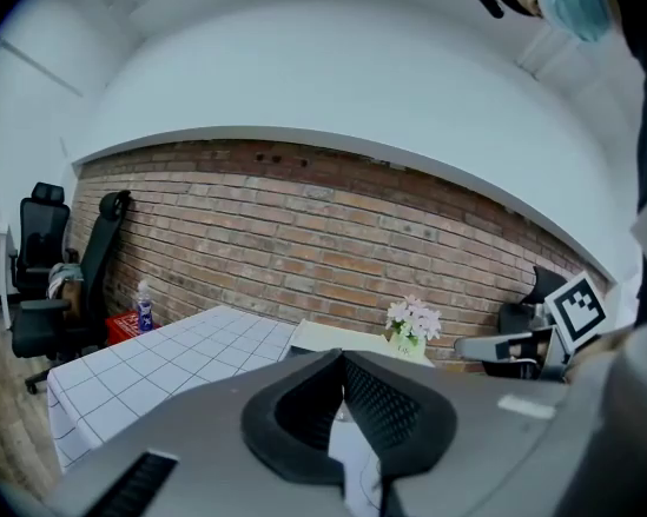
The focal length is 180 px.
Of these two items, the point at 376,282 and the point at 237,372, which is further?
the point at 376,282

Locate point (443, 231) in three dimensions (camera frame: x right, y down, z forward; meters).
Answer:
(0.475, -0.111, 0.616)

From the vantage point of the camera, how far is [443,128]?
18.99 inches

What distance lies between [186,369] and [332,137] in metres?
0.75

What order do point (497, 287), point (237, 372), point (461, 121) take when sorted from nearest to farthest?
point (237, 372) → point (461, 121) → point (497, 287)

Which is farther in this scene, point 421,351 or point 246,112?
point 246,112

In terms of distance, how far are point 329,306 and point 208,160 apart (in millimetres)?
844

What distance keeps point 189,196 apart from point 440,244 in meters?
1.10

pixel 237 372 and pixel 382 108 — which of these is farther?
pixel 382 108

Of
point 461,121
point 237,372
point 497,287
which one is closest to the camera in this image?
point 237,372

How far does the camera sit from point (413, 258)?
0.62 metres

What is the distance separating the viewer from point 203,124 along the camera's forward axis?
1.824 ft

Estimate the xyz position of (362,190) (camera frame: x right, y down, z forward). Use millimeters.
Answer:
(146, -261, 643)

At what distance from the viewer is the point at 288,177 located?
664 millimetres

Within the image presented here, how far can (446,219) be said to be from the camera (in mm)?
616

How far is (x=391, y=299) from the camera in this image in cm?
62.4

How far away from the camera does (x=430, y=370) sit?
6.9 cm

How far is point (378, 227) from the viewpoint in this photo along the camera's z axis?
0.64m

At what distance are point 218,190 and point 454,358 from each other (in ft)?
4.12

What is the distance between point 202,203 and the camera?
68.8 centimetres

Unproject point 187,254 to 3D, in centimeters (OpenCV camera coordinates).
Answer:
(-59.5, -1.8, 68.5)

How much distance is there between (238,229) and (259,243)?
11.1 centimetres

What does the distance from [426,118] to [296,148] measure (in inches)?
20.17
